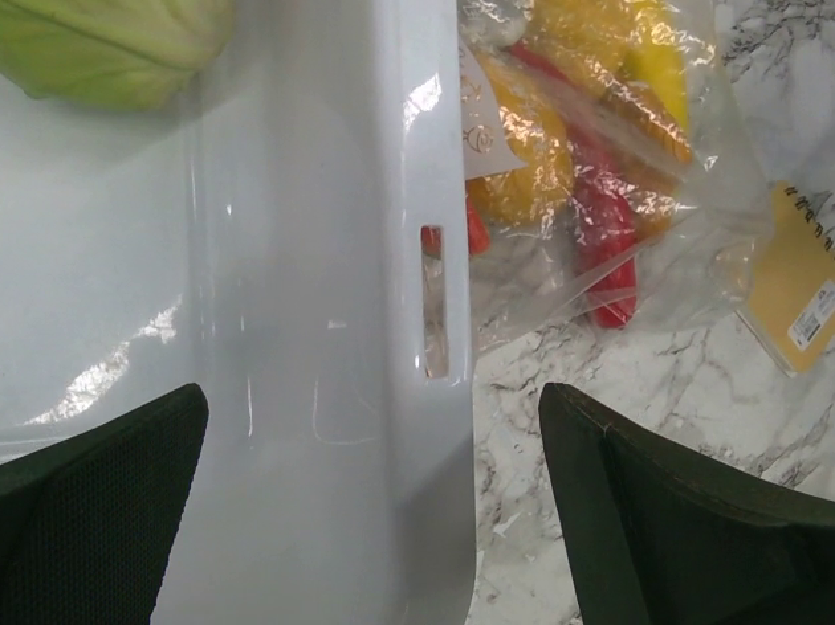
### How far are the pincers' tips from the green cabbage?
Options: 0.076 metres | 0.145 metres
0.145 metres

